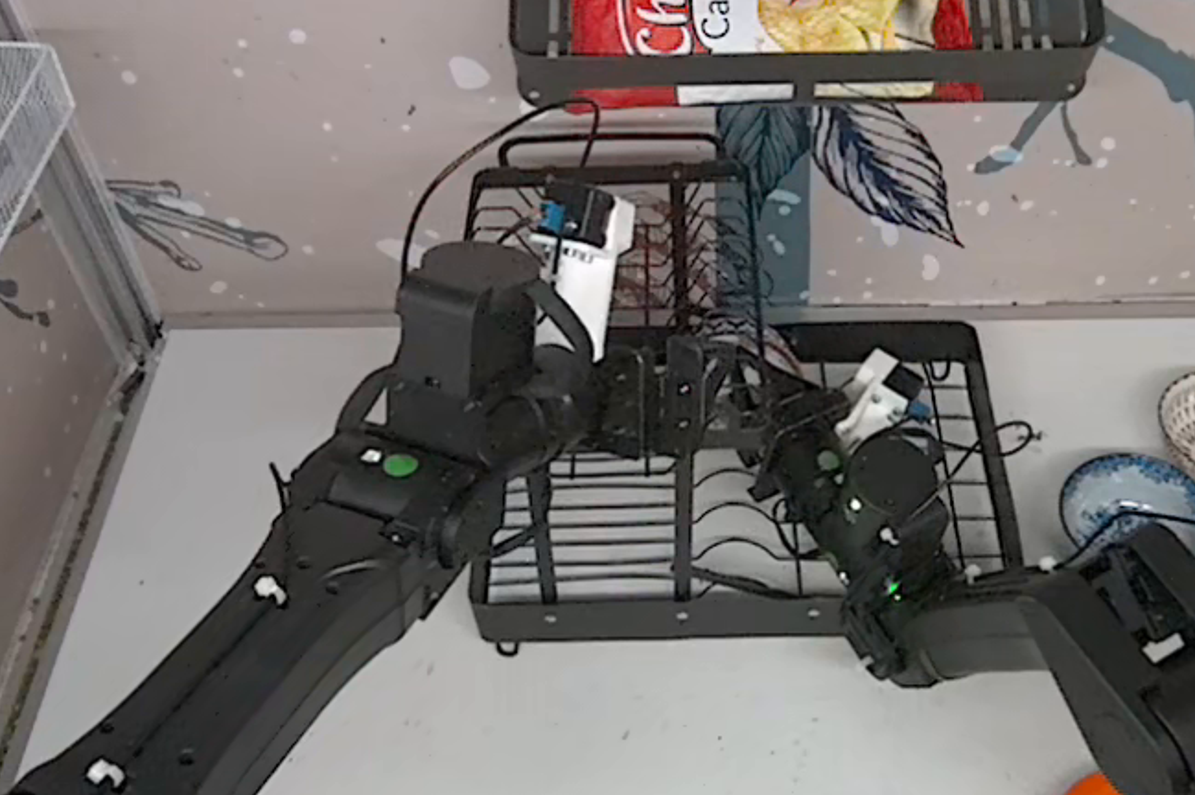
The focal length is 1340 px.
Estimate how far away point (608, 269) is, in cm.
73.5
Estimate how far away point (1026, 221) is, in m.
1.24
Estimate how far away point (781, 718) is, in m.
0.97
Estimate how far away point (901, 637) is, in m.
0.88
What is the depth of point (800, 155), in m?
1.18
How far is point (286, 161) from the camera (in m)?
1.17
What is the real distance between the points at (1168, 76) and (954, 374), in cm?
30.6
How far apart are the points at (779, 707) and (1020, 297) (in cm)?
51.5
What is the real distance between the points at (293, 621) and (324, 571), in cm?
2.6
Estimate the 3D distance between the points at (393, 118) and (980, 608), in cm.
67.0
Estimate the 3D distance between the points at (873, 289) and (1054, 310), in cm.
17.7
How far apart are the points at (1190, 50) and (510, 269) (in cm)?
71.7
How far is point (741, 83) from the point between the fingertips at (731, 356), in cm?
20.6
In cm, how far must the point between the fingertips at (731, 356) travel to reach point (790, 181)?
24.9
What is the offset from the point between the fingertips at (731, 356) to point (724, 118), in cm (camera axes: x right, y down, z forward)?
-0.4, -21.2, 13.3
